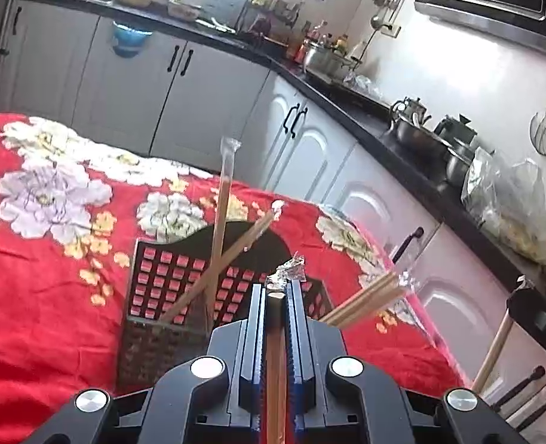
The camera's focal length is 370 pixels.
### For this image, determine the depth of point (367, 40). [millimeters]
1893 millimeters

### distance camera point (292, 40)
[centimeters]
193.4 centimeters

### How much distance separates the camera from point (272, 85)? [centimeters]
156.8 centimeters

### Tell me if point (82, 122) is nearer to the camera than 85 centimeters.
No

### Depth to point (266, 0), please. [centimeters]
181.4 centimeters

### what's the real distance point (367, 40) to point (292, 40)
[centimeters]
43.4 centimeters

